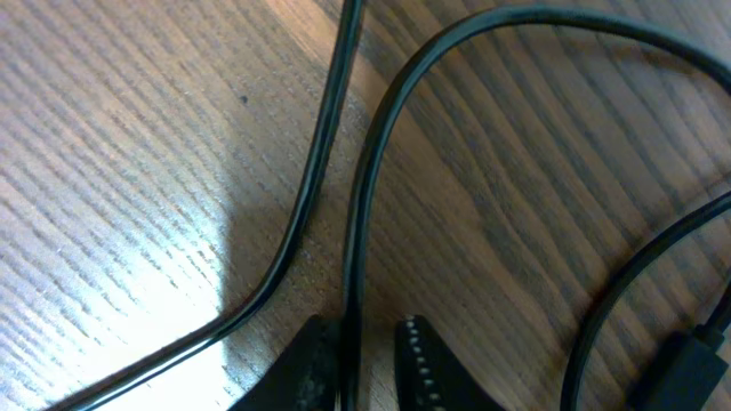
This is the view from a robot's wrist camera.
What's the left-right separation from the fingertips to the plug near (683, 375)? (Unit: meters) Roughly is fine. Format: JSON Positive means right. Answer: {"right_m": 0.10}
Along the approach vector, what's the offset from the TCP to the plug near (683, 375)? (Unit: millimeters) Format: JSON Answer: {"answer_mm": 7}
